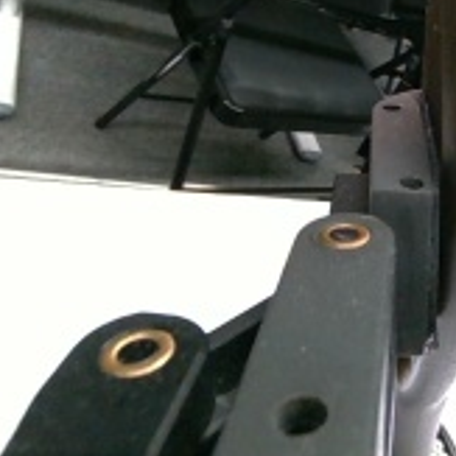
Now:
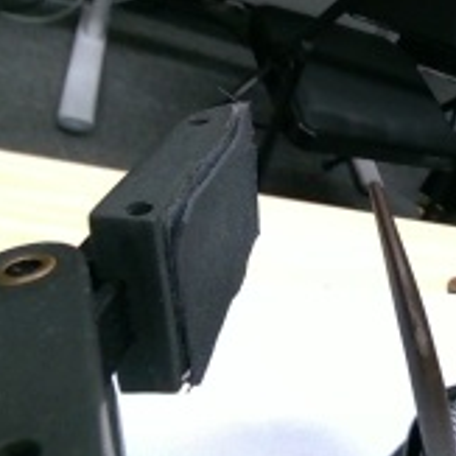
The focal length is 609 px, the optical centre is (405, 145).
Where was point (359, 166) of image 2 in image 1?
[295, 134]
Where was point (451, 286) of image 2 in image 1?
hidden
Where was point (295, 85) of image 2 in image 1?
[219, 62]
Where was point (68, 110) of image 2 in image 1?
out of view
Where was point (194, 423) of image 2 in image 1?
hidden
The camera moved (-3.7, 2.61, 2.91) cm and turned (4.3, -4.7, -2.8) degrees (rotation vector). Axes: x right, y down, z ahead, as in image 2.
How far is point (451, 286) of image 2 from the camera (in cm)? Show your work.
Same point in image 1: hidden, so can't triangulate
Estimated depth ≈ 47.2 cm
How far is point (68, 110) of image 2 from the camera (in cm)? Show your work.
Same point in image 1: out of view, so can't triangulate
Estimated depth ≈ 126.0 cm
